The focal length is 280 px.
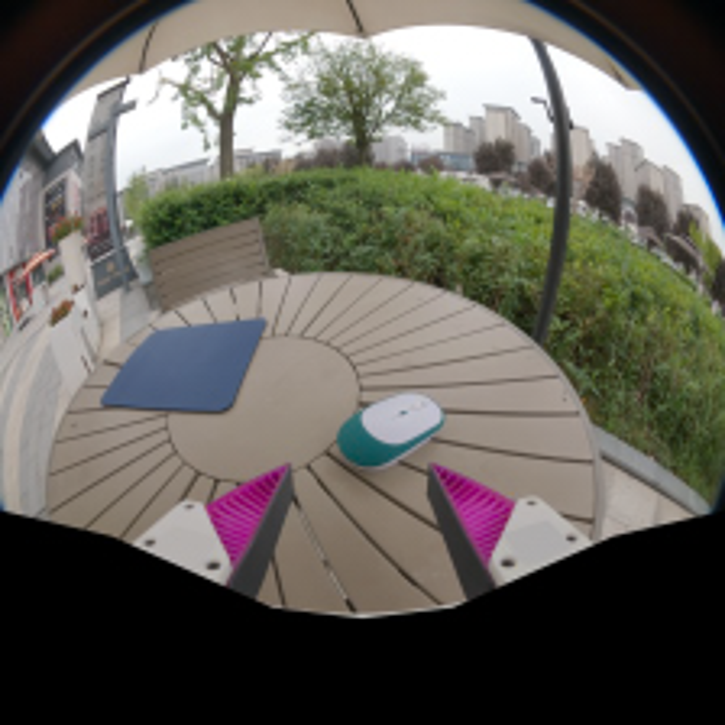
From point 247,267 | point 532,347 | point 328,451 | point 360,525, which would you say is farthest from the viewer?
point 247,267

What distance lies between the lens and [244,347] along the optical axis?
1.248ft

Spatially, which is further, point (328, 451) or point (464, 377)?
point (464, 377)

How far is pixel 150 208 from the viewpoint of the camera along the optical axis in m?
2.054

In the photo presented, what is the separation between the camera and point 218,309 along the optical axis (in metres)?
0.501

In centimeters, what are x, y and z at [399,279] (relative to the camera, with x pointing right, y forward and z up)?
(7.7, 57.8, 17.2)

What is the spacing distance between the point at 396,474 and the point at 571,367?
1318 mm

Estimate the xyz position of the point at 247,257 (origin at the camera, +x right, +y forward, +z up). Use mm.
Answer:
(-446, 981, 403)

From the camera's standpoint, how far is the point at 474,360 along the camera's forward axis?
1.151ft

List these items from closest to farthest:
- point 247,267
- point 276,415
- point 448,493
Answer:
point 448,493
point 276,415
point 247,267

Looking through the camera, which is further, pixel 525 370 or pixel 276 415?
pixel 525 370

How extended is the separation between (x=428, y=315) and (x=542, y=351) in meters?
0.193

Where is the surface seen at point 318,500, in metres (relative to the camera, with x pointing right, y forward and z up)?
(-0.036, 0.208, -0.112)

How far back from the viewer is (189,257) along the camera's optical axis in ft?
2.825

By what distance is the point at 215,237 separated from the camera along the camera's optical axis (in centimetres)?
90.0

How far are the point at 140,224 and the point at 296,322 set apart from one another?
3290mm

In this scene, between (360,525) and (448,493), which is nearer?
(448,493)

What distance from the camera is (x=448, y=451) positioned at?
0.799ft

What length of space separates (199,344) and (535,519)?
18.09 inches

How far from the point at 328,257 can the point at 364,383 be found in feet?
7.101

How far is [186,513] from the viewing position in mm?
84

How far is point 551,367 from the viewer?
0.335 metres

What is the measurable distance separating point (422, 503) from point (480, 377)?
0.596 feet
